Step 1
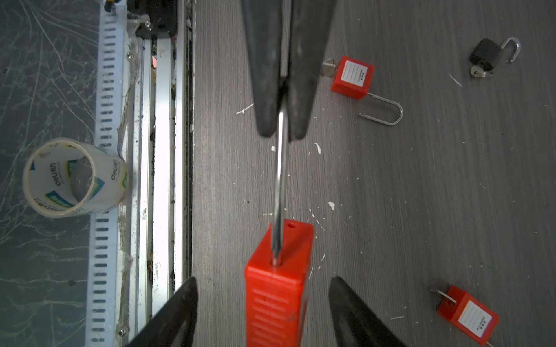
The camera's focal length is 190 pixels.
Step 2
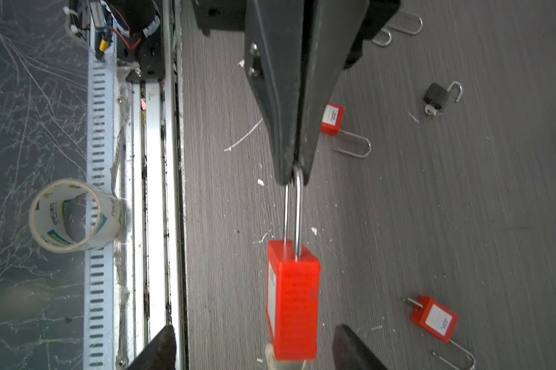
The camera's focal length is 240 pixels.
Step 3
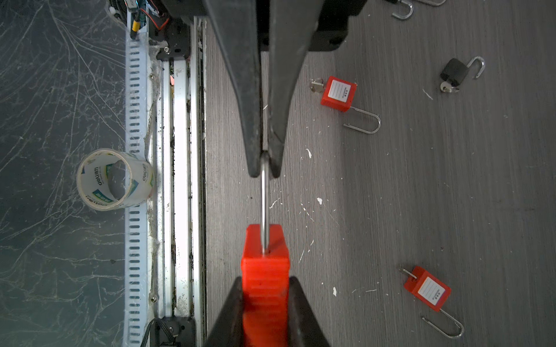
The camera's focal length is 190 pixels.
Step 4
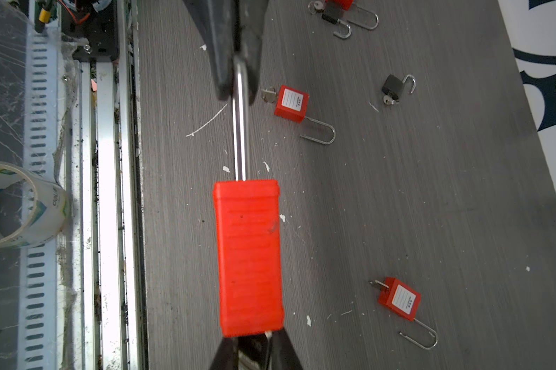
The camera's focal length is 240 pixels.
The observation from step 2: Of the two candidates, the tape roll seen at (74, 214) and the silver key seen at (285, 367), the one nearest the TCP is the silver key.
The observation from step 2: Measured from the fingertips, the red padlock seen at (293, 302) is 2 cm away.
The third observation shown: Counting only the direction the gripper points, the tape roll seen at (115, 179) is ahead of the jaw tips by 24 cm.
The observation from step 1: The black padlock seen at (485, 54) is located 40 cm from the end effector's fingertips.
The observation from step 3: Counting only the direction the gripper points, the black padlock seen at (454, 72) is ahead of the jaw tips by 28 cm.
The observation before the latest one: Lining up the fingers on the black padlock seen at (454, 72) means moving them 30 cm to the right and 9 cm up.
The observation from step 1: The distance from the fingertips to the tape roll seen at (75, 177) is 32 cm.
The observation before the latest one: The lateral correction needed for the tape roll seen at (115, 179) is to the left.
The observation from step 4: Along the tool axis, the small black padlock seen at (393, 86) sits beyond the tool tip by 38 cm.
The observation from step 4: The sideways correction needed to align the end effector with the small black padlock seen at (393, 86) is 24 cm to the right.
